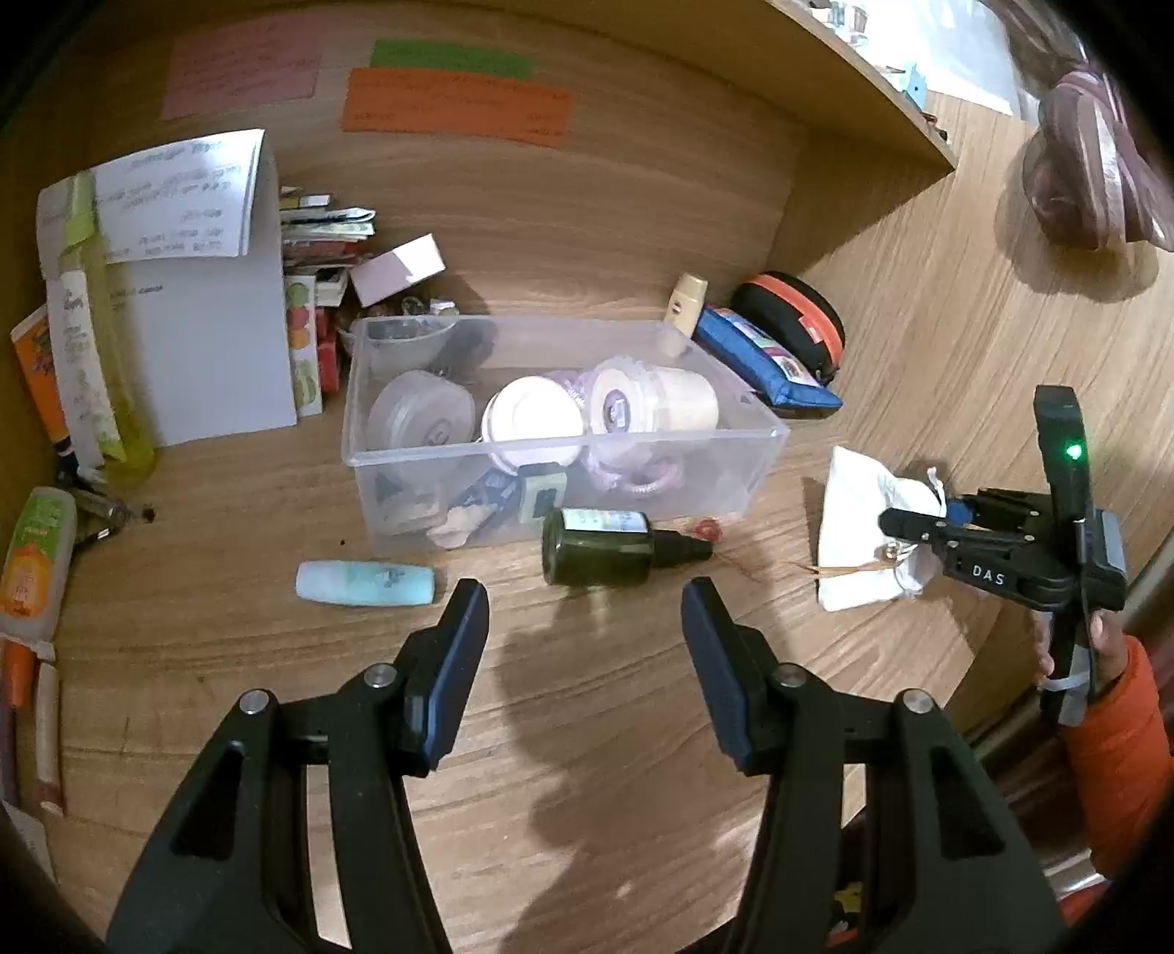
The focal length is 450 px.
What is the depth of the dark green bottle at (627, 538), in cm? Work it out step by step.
Physical size: about 4.0 cm
Edge pixels: (627, 511), (627, 585)
Apparent size = 585 - 511 = 74 px
Distance = focal length * physical size / apparent size = 450 * 4.0 / 74 = 24.3 cm
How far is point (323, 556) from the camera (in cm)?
21.3
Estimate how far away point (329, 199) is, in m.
0.261
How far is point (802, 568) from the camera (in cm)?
28.9
